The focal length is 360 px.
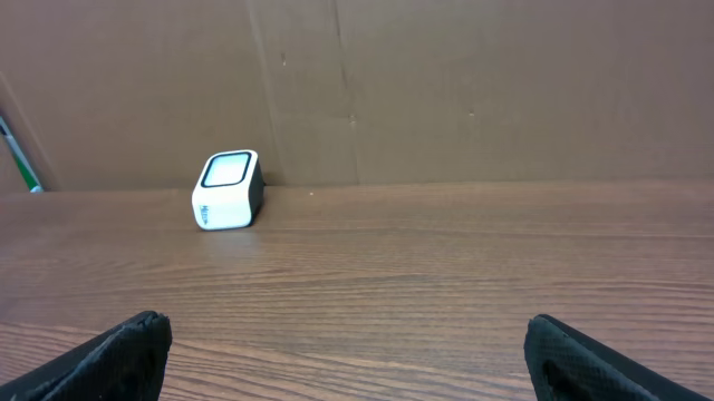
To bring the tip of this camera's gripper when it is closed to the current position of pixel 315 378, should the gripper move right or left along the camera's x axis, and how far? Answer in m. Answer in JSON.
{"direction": "left", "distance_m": 0.032}

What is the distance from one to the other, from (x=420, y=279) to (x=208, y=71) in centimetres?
51.5

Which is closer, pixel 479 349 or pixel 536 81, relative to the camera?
pixel 479 349

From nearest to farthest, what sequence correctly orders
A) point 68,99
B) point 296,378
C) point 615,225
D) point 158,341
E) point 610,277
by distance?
1. point 158,341
2. point 296,378
3. point 610,277
4. point 615,225
5. point 68,99

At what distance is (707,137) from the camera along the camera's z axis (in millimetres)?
495

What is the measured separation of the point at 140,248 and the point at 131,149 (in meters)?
0.328

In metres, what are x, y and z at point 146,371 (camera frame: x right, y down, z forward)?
(-0.049, 0.041, 0.085)

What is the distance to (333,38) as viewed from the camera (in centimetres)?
55.8

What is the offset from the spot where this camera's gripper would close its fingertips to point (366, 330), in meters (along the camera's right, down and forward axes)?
(0.012, 0.088, 0.244)

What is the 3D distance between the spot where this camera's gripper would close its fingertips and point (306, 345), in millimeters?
260

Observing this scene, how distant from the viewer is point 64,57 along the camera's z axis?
0.705 m

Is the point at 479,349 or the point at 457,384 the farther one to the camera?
the point at 479,349

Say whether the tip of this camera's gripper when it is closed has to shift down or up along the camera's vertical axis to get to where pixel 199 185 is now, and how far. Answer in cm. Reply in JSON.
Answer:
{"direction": "up", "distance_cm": 5.6}

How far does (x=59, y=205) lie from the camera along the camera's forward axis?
75.5 cm

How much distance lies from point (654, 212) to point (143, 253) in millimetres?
694

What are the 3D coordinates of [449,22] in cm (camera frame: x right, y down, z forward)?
(13.5, -25.0, 50.9)

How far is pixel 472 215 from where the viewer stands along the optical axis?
505 millimetres

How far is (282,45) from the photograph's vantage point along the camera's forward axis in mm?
582

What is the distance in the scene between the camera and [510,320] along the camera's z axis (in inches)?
12.86

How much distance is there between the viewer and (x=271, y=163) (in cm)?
68.9

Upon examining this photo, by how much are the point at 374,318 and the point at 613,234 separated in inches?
11.97

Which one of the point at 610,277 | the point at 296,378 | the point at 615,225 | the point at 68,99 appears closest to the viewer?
the point at 296,378

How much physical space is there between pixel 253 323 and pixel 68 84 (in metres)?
0.706

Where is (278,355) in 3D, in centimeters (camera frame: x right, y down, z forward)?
(-6.8, 14.1, 32.5)

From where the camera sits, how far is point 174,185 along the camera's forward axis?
778 mm

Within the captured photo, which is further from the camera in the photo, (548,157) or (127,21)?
(127,21)

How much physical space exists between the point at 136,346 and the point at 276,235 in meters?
0.447
